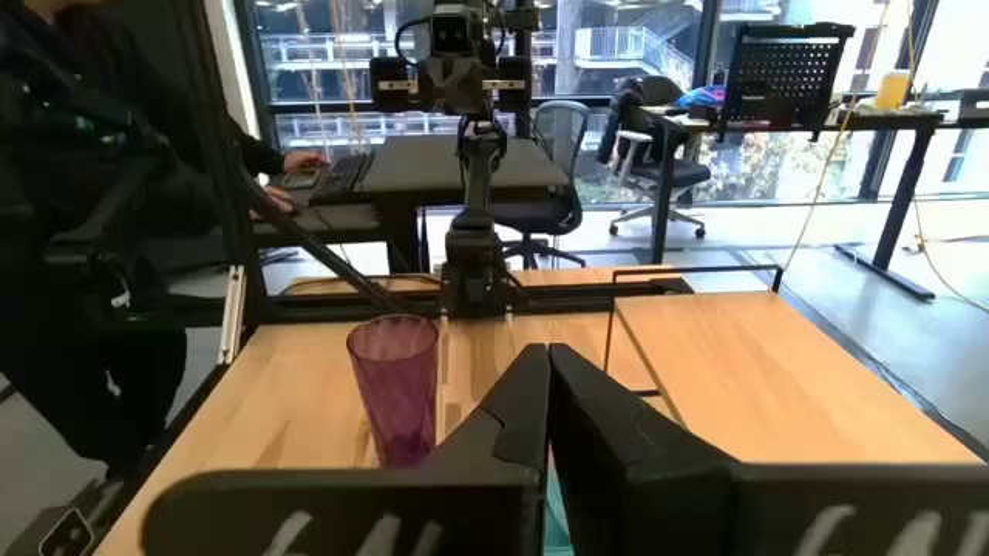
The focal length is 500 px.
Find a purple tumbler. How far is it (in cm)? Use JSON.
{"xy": [393, 342], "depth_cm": 51.4}
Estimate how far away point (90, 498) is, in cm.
46.6
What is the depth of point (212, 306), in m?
0.845
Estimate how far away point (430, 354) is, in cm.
47.9
